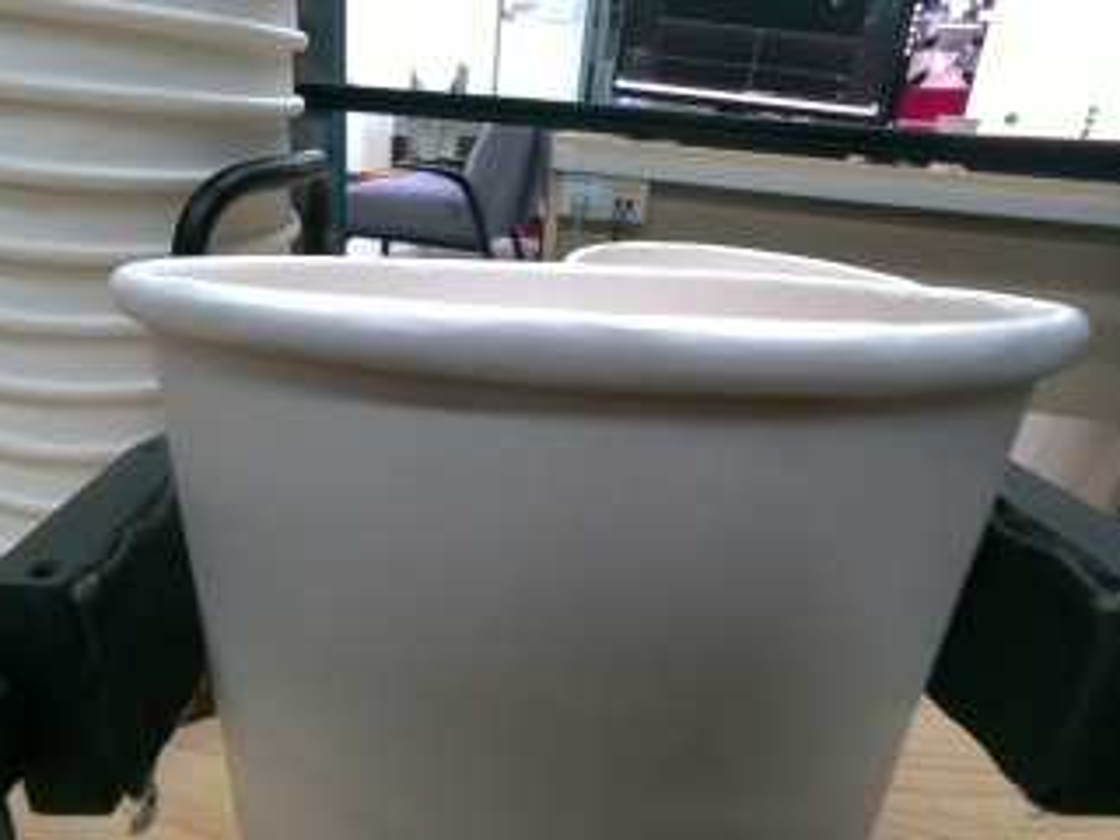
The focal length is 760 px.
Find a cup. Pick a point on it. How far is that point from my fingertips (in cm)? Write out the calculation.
Where the fingertips would meet: at (544, 463), depth ≈ 11.2 cm
Cup: at (586, 579), depth ≈ 5.1 cm
Ahead = object depth - fingertip depth = 5.1 - 11.2 = -6.1 cm
Right of the fingertips ≈ -0.2 cm
Down from the fingertips ≈ 0.4 cm
Total distance = √(ahead² + right² + down²) = √((-6.1)² + (-0.2)² + 0.4²) = 6.1 cm
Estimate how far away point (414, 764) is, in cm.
6.0
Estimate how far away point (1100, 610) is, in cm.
6.1
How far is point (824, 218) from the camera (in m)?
1.426
